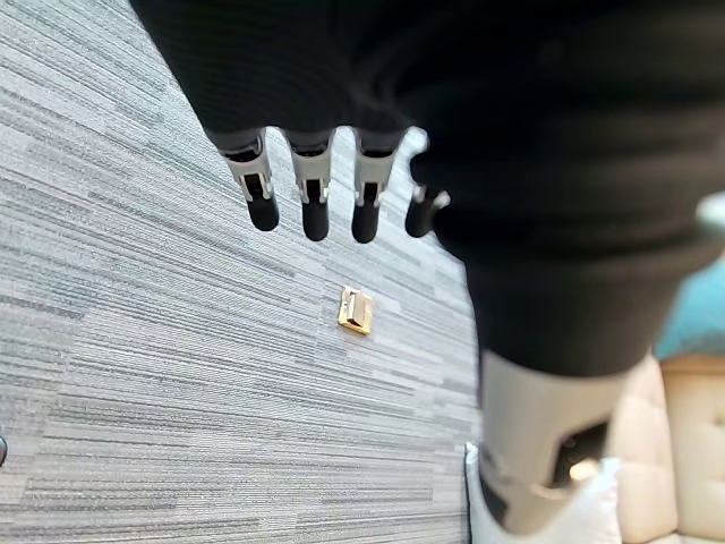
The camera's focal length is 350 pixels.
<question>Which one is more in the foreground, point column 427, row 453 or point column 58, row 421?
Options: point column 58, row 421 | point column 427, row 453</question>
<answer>point column 58, row 421</answer>
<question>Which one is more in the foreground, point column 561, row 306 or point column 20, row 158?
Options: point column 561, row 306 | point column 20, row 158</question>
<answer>point column 561, row 306</answer>
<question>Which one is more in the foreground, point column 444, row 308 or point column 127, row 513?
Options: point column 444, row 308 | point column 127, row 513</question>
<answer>point column 127, row 513</answer>
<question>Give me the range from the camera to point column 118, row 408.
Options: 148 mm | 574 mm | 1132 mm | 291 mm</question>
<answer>574 mm</answer>
